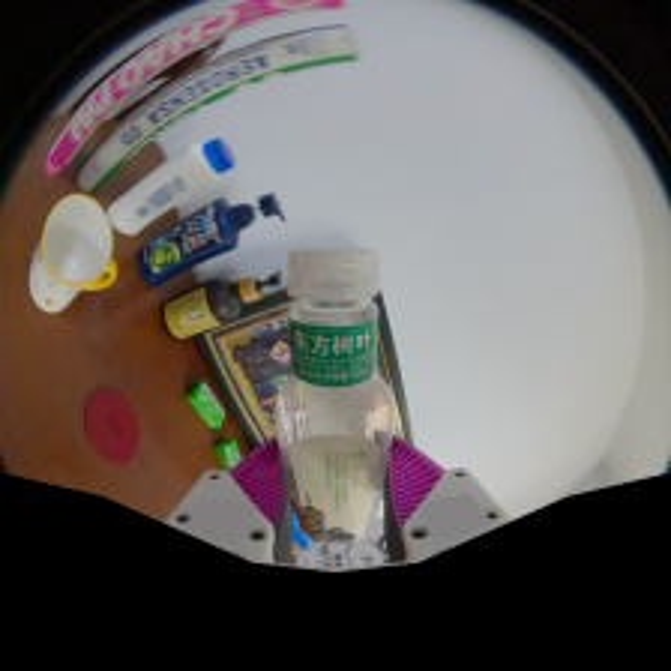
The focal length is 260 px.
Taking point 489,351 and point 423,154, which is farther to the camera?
point 489,351

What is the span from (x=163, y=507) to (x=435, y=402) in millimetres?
595

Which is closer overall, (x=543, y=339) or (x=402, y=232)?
(x=402, y=232)

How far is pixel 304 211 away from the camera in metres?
0.443

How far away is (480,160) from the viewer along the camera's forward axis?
1.312 ft

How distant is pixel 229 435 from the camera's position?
1.451 feet

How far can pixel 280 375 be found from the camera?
47.3cm

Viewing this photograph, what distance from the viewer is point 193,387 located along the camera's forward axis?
0.376 metres

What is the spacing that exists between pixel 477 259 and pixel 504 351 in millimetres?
243

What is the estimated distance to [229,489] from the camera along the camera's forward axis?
0.083 metres

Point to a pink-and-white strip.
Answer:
(196,37)

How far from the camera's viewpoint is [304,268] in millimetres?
88

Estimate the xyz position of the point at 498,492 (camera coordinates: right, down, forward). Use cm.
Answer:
(67.0, 65.9, 76.7)

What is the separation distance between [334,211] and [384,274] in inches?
6.03

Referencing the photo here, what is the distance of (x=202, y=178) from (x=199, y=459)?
0.407m

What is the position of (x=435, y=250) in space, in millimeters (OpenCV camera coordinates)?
(193, -165, 470)

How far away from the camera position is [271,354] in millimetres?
460

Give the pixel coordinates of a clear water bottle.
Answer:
[331,405]

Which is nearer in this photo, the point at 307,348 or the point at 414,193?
the point at 307,348

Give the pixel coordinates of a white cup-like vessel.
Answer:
[67, 271]

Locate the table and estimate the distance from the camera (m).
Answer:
[160,390], 0.306 m
